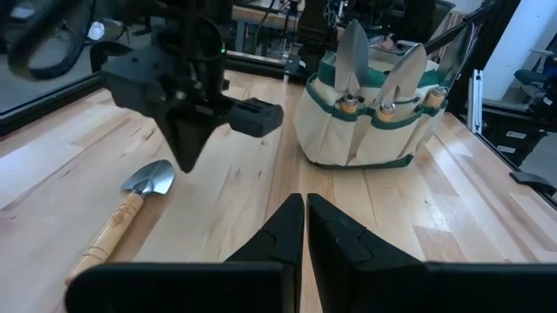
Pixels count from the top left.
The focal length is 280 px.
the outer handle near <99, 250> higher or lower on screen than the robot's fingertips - Lower.
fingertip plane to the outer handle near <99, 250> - 9.3 cm.
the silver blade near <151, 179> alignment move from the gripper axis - 15.5 cm left, then 7.3 cm down.
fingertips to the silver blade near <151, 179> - 25.6 cm.
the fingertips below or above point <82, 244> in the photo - Above.
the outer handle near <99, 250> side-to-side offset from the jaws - 15.9 cm left.
